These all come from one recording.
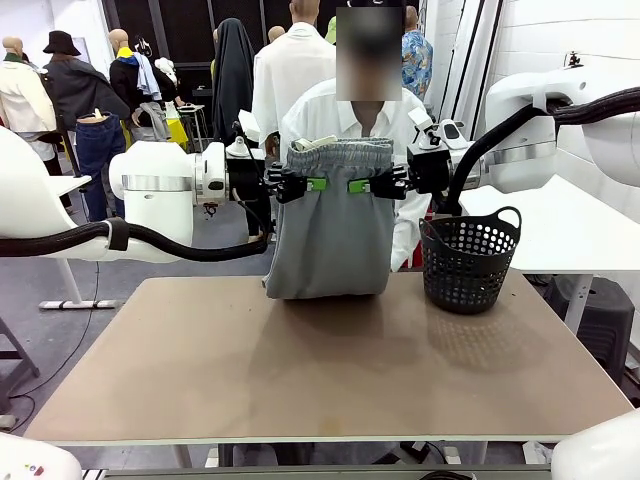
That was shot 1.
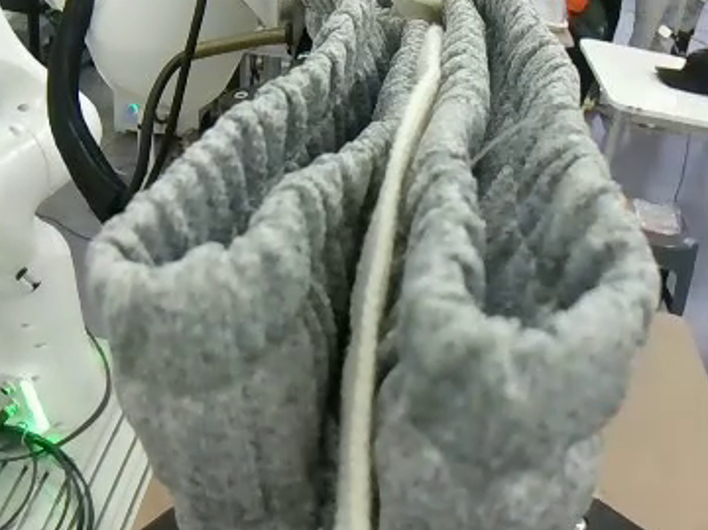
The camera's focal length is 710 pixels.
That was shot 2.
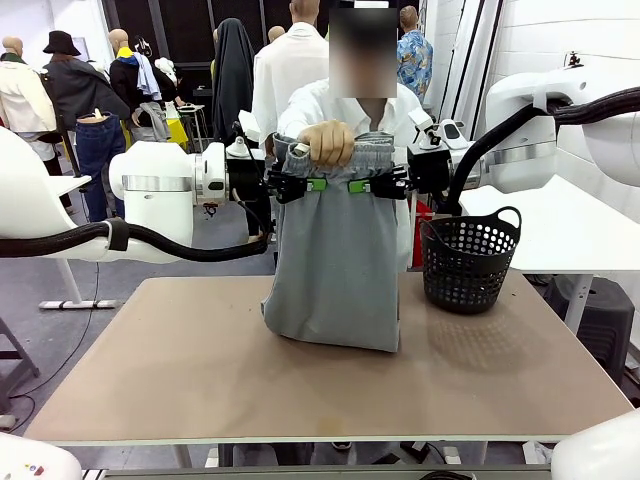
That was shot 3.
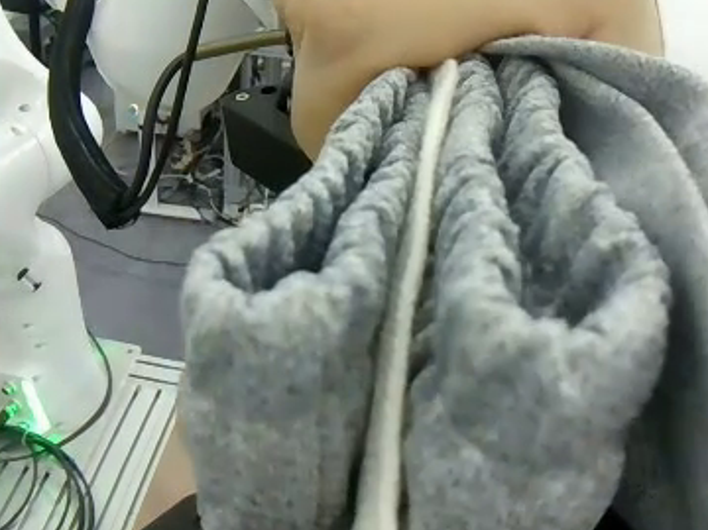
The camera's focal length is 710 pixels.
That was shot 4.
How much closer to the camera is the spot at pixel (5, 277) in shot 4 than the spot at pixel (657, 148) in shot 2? 288.8 cm
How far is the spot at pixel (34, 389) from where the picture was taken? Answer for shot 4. 77.9 cm
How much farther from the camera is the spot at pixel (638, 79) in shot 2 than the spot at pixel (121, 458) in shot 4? 97.1 cm
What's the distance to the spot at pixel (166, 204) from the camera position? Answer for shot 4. 260.9 cm
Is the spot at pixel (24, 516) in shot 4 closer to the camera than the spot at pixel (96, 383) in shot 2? yep
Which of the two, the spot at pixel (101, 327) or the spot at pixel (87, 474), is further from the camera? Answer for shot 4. the spot at pixel (101, 327)
